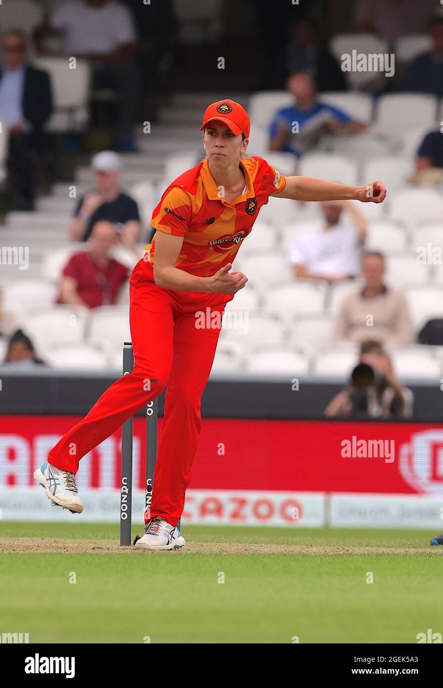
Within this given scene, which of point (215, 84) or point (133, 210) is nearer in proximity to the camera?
point (133, 210)

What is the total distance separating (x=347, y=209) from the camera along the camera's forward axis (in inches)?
537

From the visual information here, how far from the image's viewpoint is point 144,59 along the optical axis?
1747 cm

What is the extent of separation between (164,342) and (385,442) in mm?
4173

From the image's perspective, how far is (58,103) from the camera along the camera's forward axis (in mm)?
16609

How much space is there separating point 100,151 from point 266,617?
1213 cm

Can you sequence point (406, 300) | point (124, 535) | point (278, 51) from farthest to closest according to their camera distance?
point (278, 51)
point (406, 300)
point (124, 535)

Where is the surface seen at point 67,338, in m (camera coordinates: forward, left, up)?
(12.90, 1.52, 0.06)

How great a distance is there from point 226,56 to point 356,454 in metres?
9.83

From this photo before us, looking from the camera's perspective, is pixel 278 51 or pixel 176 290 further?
pixel 278 51

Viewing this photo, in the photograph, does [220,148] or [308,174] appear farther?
[308,174]

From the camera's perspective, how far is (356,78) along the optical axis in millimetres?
17266

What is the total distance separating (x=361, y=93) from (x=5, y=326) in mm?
6388

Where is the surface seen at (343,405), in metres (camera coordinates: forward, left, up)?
(10.79, -1.01, -0.50)

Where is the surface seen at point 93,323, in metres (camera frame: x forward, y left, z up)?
(12.77, 1.25, 0.20)

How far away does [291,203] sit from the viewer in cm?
1504

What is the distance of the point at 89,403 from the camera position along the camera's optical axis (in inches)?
426

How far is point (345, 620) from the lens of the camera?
5656mm

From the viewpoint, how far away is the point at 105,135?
1722 centimetres

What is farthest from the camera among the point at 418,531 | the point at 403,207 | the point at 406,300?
the point at 403,207

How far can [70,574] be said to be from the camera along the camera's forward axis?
21.0ft

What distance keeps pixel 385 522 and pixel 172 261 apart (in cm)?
461

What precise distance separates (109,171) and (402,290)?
350 cm
